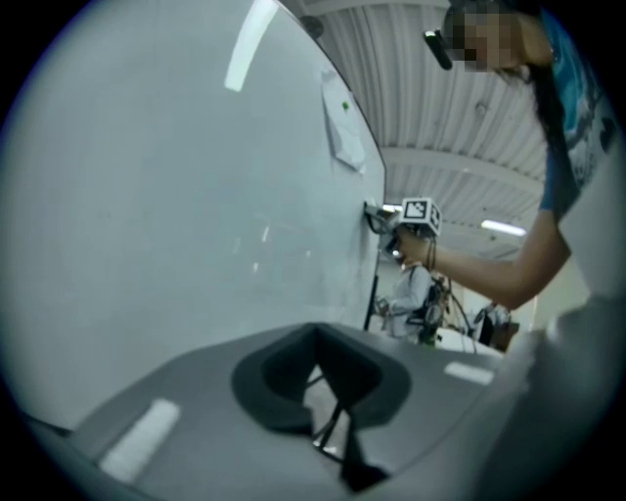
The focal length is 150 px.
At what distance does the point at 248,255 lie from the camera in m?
0.16

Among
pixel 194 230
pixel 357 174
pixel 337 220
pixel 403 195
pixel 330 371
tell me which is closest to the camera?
pixel 330 371

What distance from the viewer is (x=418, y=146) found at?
1.45m

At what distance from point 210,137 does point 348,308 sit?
17.73 inches

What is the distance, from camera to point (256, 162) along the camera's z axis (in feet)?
0.52

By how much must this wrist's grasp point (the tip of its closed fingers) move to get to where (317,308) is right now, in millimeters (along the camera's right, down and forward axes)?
(-2, 61, 164)

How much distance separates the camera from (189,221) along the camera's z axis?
0.11 meters

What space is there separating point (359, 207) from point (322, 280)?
248 mm

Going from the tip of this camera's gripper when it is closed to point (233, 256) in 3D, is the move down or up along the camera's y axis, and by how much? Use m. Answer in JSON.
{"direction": "up", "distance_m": 0.046}

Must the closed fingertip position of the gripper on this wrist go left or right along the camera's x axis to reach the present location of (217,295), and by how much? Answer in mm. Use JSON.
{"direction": "left", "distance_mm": 109}

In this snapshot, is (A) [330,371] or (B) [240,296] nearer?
(A) [330,371]

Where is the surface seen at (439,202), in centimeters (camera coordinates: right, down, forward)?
(244.9, -93.8, 230.6)

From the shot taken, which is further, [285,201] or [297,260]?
[297,260]

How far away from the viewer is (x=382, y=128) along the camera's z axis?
4.606 feet

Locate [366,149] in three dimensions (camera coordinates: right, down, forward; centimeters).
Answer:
(18.7, -36.4, 45.7)

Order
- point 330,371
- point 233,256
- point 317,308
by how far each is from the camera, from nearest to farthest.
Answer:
point 330,371
point 233,256
point 317,308

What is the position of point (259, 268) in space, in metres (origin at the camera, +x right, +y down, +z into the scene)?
(-0.067, 0.023, 0.175)

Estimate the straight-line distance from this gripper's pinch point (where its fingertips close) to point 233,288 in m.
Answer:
0.11

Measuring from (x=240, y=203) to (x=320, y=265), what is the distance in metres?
0.17

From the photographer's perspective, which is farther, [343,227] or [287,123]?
[343,227]

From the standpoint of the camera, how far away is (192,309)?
0.11m

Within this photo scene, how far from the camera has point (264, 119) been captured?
0.511 feet

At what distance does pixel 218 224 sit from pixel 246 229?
0.107ft

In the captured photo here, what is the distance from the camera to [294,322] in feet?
0.75

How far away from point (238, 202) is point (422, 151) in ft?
7.62

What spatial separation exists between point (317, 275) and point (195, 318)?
0.20m

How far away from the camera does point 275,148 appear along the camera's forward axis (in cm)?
17.6
